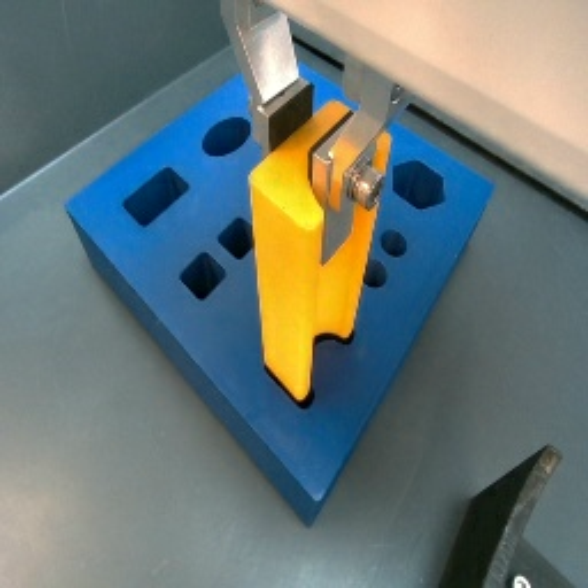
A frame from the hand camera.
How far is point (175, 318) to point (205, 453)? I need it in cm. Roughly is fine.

Roughly 7 cm in a straight line.

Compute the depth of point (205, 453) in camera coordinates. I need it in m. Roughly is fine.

Point (205, 453) sits about 0.23 m away.

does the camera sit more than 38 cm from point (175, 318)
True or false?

False.

